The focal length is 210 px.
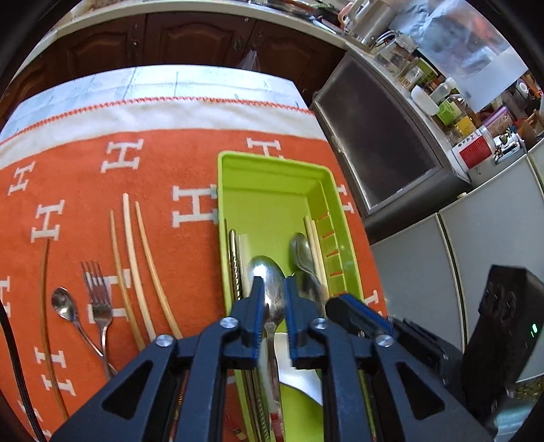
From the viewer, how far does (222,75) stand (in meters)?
0.300

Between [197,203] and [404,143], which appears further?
[404,143]

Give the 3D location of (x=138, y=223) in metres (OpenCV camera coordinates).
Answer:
(-0.118, -0.007, 0.160)

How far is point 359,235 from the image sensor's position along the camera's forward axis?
256 mm

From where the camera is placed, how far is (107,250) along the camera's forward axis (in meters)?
0.143

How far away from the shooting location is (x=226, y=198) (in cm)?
20.2

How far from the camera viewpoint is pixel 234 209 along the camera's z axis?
7.95 inches

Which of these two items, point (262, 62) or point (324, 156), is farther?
point (262, 62)

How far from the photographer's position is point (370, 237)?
0.690m

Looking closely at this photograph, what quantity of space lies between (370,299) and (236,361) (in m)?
0.208

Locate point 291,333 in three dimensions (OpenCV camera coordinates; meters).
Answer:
(0.008, 0.042, 0.077)

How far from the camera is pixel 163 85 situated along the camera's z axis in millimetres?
241

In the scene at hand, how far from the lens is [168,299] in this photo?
5.95 inches

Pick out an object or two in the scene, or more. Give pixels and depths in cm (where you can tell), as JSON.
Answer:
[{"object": "large steel spoon", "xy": [267, 272]}, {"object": "fork", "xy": [99, 292], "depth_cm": 12.6}, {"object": "black box", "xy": [503, 340]}, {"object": "thin brown stick", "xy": [44, 306]}, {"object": "grey glass-front cabinet", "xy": [381, 143]}, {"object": "lime-green tray", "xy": [272, 160], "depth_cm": 18.7}]

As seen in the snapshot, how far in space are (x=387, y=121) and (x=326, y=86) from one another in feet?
1.155

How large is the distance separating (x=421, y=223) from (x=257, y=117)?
20.05 inches

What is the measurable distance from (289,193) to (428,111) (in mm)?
591

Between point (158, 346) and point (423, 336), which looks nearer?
point (158, 346)
